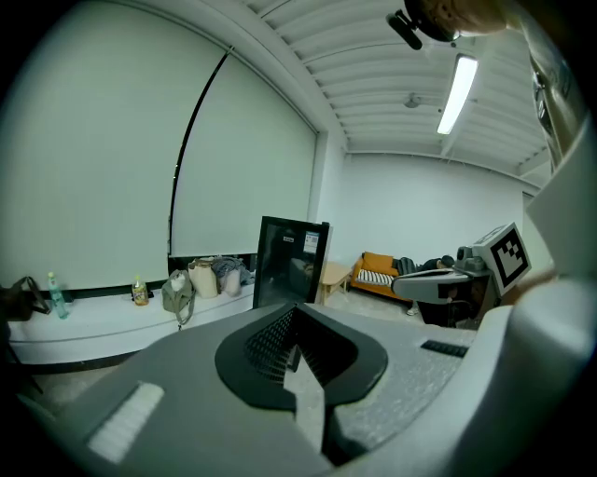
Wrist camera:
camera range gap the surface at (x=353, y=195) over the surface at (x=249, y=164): 1.50 m
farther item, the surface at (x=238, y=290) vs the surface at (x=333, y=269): the surface at (x=333, y=269)
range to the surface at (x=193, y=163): 0.86 m
